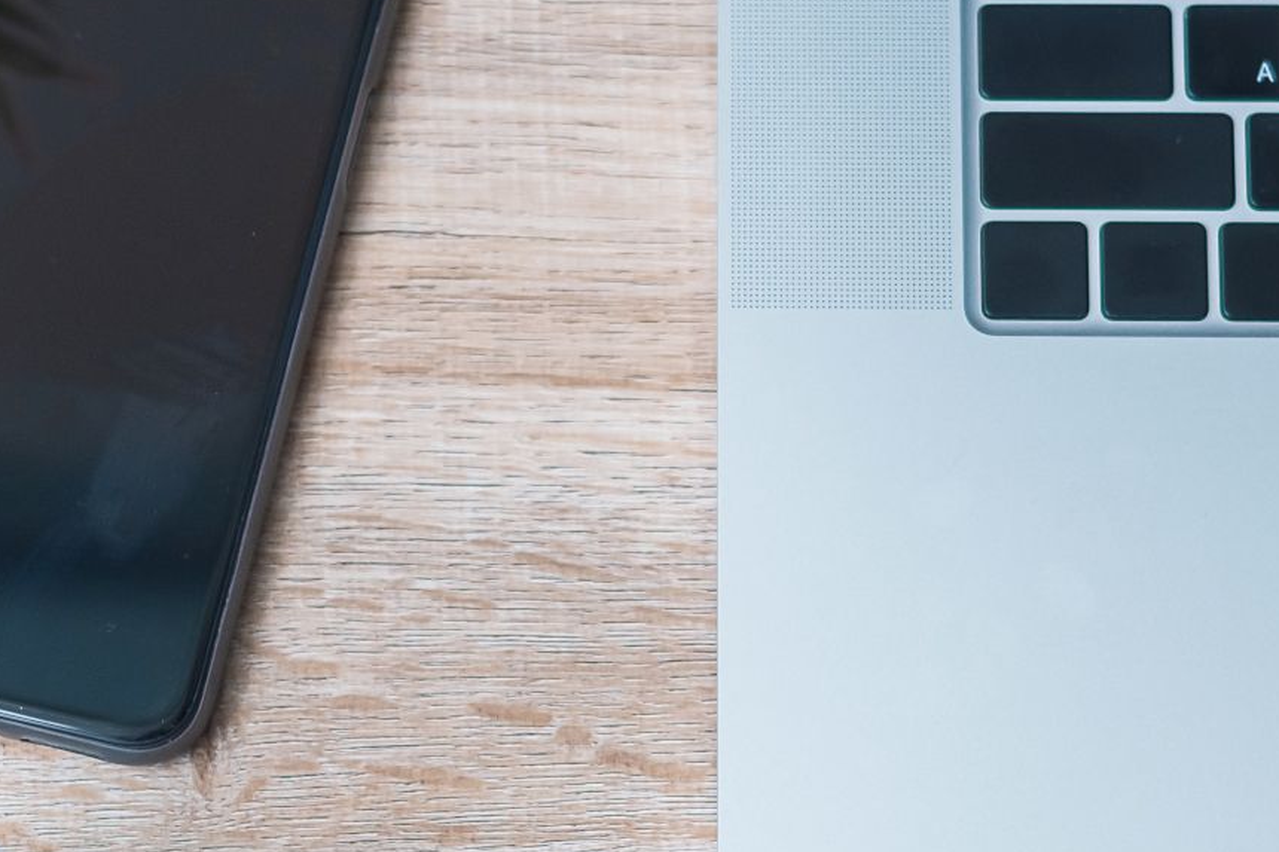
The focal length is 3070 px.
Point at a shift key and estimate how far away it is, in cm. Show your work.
Position in the image: (1105, 161)
Opposite edges: (983, 161), (1230, 161)
Span in pixels = 1230 - 983 = 247 px
True span ≈ 4.1 cm
Depth = focal length * true span / span in pixels = 3070 * 4.1 / 247 = 51.0 cm
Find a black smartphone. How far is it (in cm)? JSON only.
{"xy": [75, 286], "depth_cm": 50.4}
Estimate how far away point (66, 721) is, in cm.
48.9
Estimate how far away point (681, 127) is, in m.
0.53
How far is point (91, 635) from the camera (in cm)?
49.3
